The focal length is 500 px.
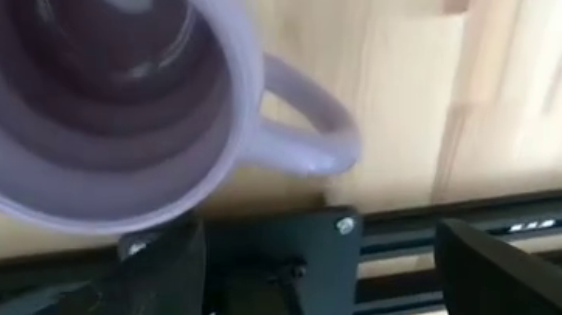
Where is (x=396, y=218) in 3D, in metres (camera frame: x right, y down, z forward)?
(0.068, 0.035, 0.295)

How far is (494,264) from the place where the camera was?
8.3 cm

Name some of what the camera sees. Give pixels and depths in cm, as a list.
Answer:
- lilac mug (81,47): 19.6 cm

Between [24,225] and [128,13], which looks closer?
[128,13]

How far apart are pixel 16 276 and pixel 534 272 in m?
0.25

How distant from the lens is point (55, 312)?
66mm

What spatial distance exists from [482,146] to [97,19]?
213 millimetres

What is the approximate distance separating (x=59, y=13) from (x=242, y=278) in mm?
143

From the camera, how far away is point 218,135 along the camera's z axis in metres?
0.14

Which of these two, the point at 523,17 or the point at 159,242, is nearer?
the point at 159,242

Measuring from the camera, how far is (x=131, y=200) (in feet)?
0.46

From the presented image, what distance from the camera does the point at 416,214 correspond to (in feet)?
0.98

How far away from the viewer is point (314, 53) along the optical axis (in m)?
0.23

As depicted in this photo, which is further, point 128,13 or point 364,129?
point 364,129

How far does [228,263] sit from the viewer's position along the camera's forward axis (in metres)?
0.26

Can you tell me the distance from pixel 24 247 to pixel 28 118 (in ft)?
0.46

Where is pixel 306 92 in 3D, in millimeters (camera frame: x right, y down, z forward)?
(10, -27, 206)

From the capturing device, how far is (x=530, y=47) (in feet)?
0.84
